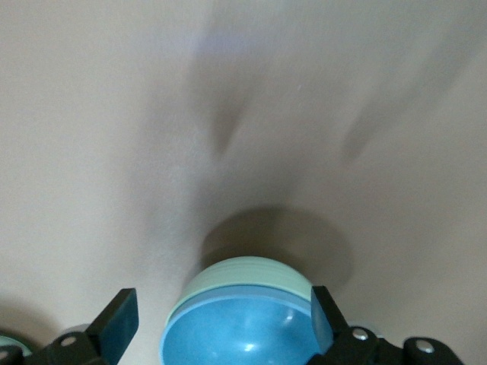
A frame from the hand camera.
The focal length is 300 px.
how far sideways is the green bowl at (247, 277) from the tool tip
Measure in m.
0.013 metres to the right
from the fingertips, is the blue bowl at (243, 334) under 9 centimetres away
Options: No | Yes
No
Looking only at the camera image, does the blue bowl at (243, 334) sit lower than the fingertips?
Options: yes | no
yes
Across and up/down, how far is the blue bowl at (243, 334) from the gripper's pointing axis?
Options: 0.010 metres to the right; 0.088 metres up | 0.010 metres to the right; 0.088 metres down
0.010 metres to the right; 0.088 metres down
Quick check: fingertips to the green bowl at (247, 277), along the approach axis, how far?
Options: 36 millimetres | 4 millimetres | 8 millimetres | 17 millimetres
36 millimetres
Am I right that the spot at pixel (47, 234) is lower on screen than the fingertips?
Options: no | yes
no
